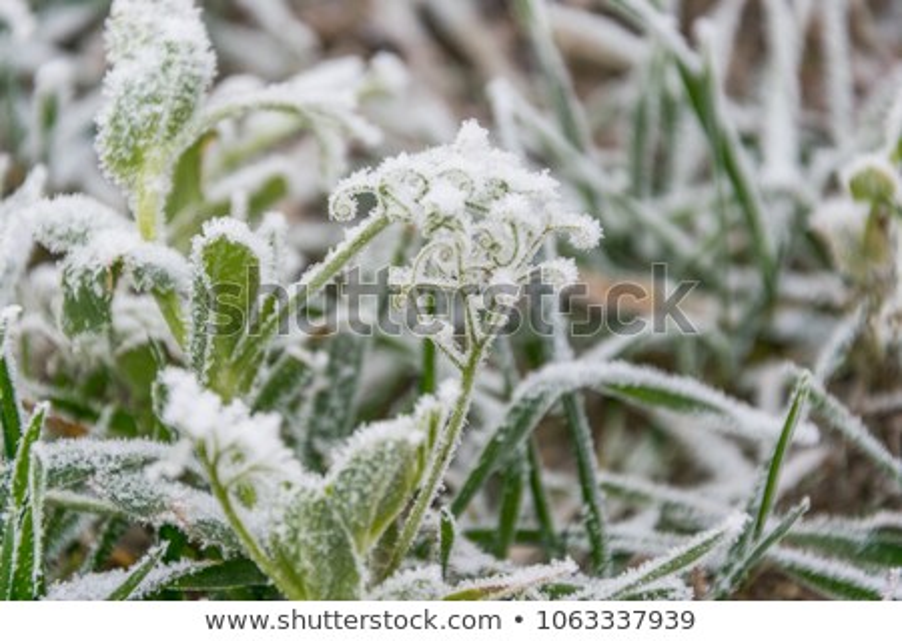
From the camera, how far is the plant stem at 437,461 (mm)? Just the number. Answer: 208
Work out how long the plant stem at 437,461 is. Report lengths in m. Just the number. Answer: 0.029
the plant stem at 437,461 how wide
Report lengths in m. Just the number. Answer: 0.002
